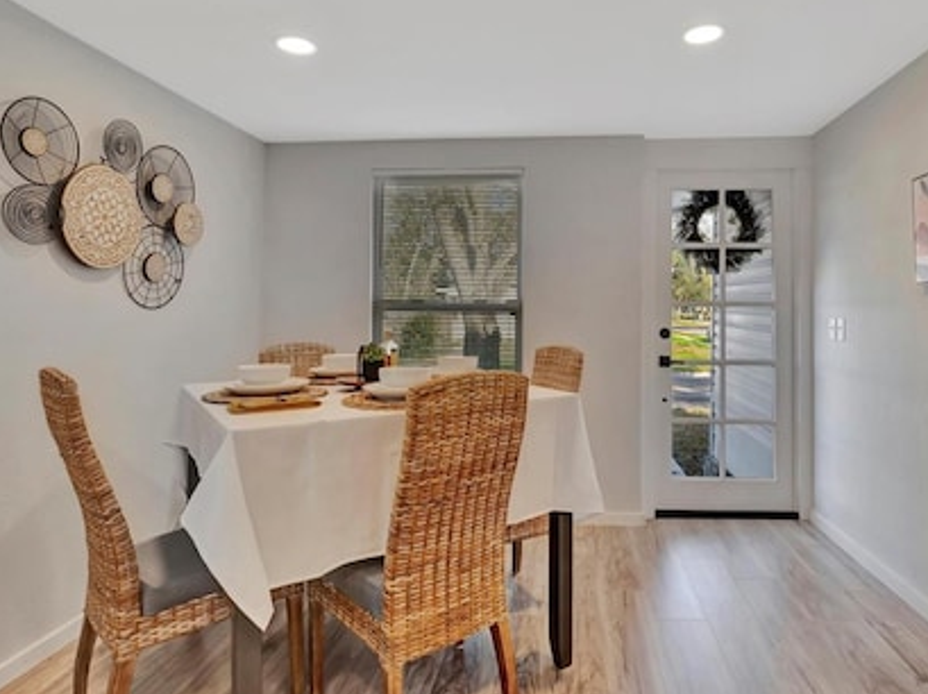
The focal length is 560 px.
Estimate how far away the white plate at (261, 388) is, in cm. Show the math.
Opposite edges: (224, 390), (308, 385)
Physical size ≈ 26.9 cm
Apparent size = sqrt((308 - 224)^2 + (390 - 385)^2) = 84 px
Depth = focal length * physical size / apparent size = 560 * 26.9 / 84 = 179.3 cm
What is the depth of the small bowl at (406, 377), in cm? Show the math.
Opposite edges: (379, 376), (432, 376)
Physical size ≈ 16.7 cm
Apparent size = 432 - 379 = 53 px
Depth = focal length * physical size / apparent size = 560 * 16.7 / 53 = 176.5 cm
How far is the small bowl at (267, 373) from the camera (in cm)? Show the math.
Opposite edges: (237, 373), (292, 373)
Physical size ≈ 18.0 cm
Apparent size = 292 - 237 = 55 px
Depth = focal length * physical size / apparent size = 560 * 18.0 / 55 = 183.3 cm
